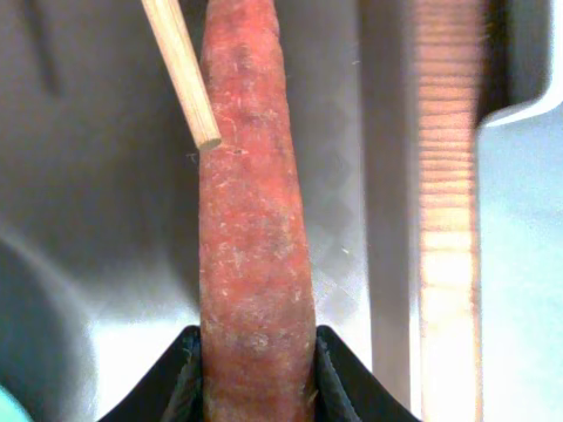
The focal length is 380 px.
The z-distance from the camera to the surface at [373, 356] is 15cm.
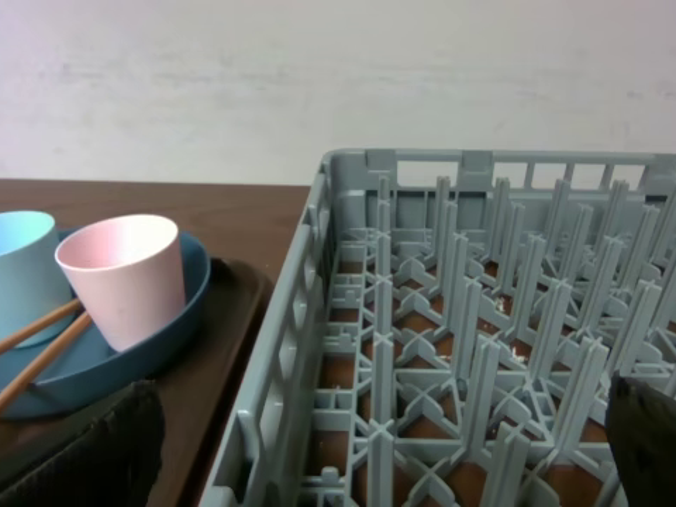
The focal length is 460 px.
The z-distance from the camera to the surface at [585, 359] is 22cm.
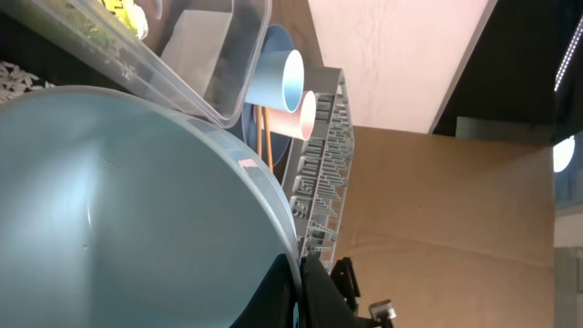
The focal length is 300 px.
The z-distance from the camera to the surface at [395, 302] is 101cm.
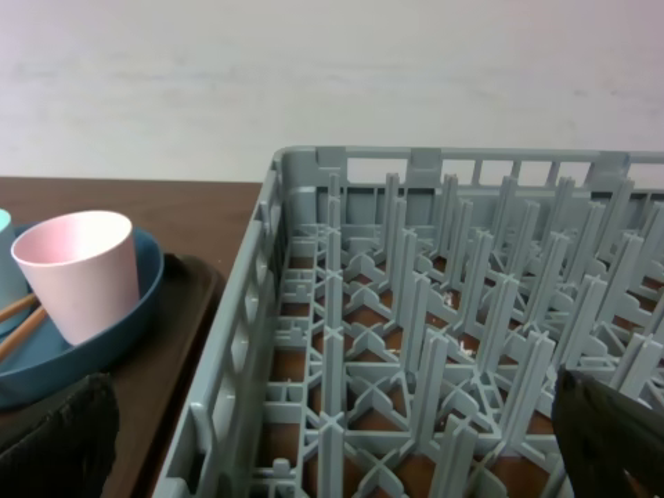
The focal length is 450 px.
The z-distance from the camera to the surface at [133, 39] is 53cm.
